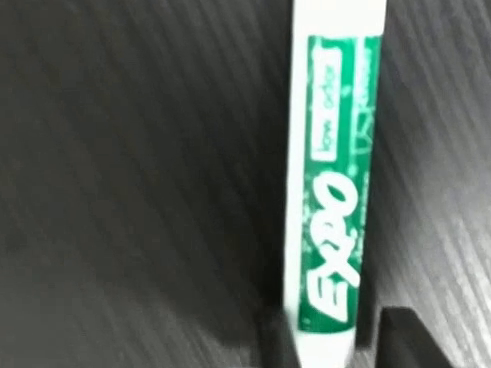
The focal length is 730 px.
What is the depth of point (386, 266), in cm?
17.2
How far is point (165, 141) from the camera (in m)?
0.164
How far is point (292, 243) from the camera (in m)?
0.157
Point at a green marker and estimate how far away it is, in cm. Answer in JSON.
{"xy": [336, 163], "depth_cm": 14.8}
